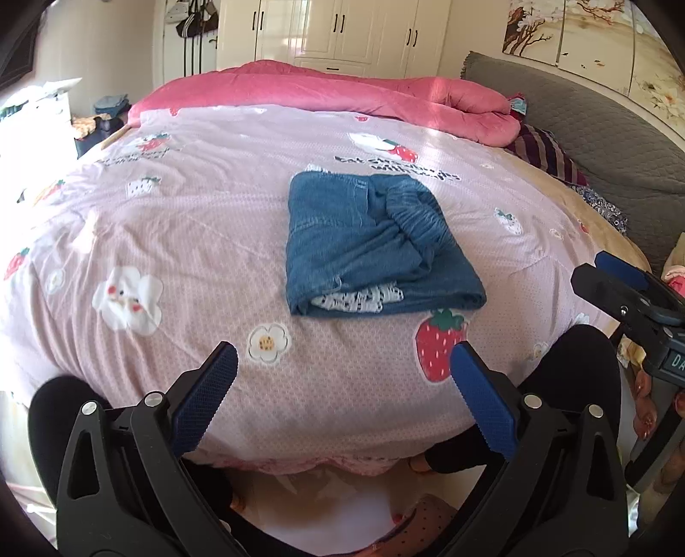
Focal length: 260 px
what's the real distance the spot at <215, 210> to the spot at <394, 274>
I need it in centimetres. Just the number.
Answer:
23.8
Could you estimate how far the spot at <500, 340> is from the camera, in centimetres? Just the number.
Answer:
23.1
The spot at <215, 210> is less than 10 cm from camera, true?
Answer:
nope
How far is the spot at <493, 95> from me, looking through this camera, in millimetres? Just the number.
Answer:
900
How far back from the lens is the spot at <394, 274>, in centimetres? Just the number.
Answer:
18.7
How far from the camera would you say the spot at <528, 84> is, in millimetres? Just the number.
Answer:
1070
